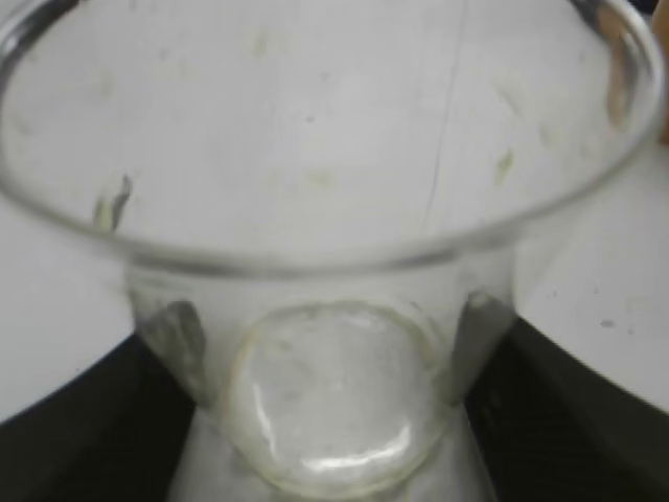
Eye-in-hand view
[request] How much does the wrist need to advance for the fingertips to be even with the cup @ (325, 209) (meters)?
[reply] ~0.073 metres.
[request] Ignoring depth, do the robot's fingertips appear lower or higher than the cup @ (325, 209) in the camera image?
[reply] Lower.
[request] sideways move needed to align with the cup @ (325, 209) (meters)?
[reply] 0.001 metres left.
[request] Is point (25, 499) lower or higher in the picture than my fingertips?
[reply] Lower.
